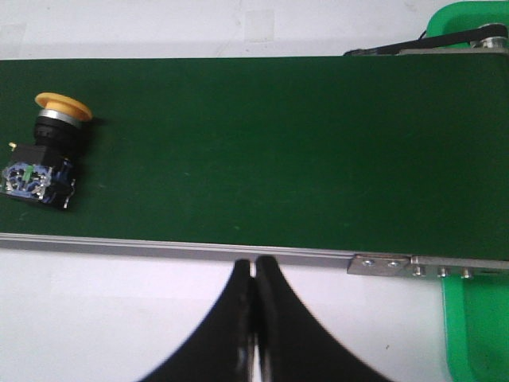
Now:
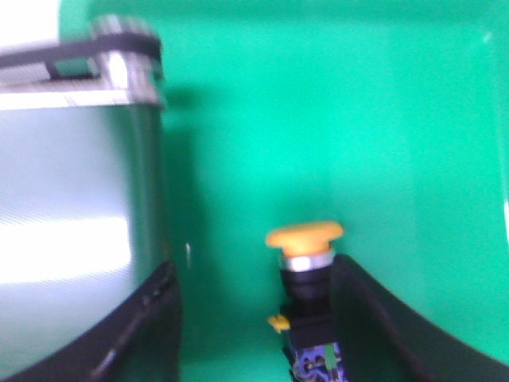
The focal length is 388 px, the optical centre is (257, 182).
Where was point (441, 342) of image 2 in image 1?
on the gripper
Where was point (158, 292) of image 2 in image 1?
on the gripper
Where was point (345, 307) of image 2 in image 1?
on the gripper
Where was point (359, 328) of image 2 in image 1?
on the gripper
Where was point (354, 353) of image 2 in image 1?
on the gripper
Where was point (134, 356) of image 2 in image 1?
on the gripper
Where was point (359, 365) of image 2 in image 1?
on the gripper
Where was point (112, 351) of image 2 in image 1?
on the gripper
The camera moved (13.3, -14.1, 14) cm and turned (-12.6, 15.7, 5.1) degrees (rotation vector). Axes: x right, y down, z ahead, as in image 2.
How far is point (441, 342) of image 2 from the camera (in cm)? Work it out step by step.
Same point in image 1: it moves with the camera, so can't triangulate
Depth by eye ≈ 7.1 cm
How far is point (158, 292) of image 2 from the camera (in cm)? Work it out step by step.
Same point in image 1: it moves with the camera, so can't triangulate
Depth by eye ≈ 9.3 cm
